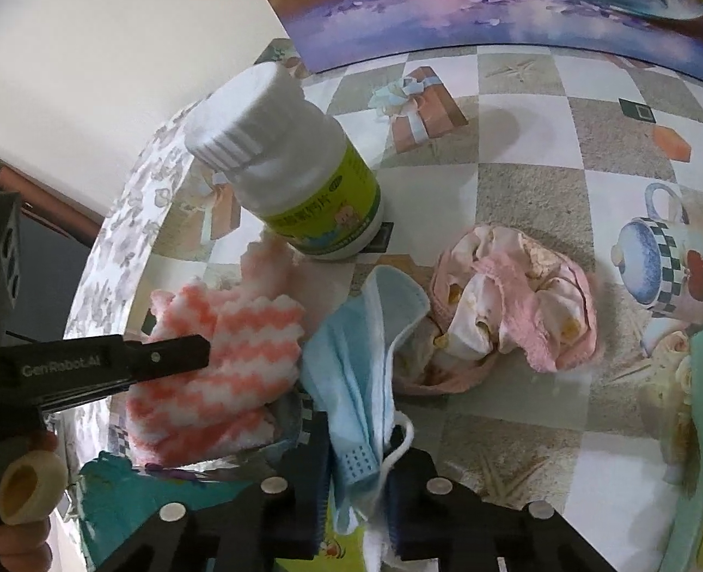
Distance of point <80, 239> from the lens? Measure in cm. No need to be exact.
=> 106 cm
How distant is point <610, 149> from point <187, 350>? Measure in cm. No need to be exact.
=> 25 cm
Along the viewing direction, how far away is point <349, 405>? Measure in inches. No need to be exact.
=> 4 in
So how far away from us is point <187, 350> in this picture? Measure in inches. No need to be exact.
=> 6 in
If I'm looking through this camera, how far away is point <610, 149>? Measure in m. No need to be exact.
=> 0.14 m
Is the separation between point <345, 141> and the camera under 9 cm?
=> no
